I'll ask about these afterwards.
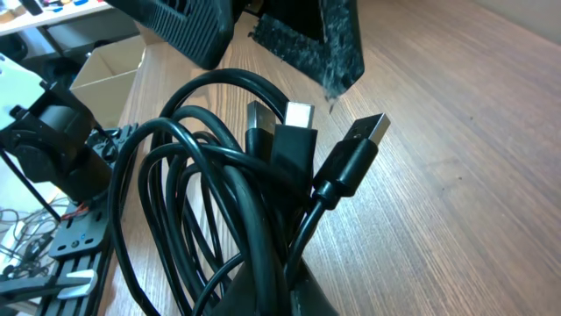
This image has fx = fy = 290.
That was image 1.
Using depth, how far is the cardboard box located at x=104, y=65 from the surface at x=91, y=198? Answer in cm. 156.5 centimeters
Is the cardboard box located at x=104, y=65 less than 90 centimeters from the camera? no
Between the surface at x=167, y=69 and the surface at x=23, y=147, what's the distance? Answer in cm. 43.6 centimeters
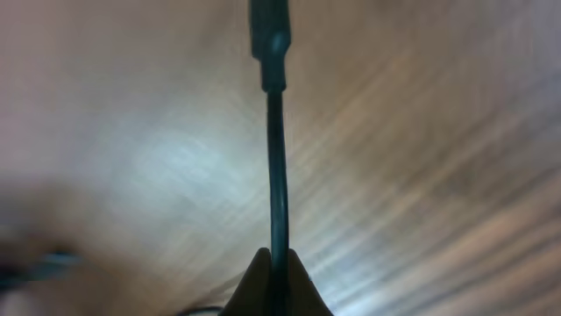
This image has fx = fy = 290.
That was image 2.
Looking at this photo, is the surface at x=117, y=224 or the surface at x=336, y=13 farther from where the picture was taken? the surface at x=117, y=224
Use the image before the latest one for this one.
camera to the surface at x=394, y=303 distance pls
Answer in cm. 26.2 centimeters
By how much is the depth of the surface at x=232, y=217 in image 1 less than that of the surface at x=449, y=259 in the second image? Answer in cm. 4.7 centimeters
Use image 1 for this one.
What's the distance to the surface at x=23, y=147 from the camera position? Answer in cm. 27.7 centimeters
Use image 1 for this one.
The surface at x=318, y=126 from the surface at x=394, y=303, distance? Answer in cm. 25.9 centimeters
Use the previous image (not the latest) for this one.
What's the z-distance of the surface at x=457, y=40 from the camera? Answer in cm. 53.1 centimeters
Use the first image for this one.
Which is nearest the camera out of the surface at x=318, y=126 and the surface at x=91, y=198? the surface at x=91, y=198
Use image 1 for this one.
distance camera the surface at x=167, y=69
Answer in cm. 66.6 centimeters
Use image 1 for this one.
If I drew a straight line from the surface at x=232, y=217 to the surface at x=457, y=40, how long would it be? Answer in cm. 61.6 centimeters
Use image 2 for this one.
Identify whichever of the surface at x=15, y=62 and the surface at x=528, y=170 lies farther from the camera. the surface at x=15, y=62
